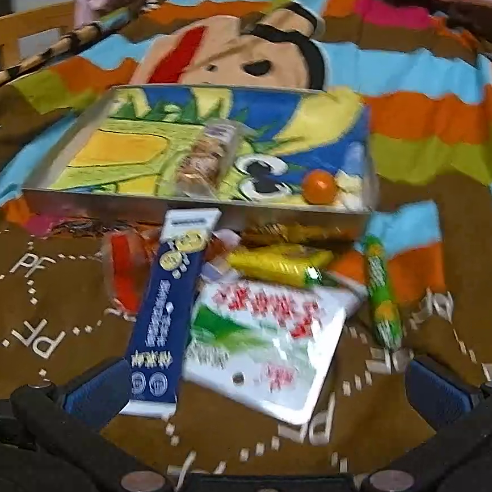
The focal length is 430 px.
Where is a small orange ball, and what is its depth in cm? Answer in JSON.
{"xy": [318, 188], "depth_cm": 39.4}
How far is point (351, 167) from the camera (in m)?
0.434
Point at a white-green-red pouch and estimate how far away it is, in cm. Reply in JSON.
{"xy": [269, 343], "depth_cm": 25.4}
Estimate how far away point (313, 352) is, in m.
0.246
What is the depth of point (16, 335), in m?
0.247
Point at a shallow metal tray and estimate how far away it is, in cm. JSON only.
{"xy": [127, 204], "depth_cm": 37.3}
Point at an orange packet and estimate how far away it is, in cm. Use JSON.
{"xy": [125, 269], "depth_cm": 29.9}
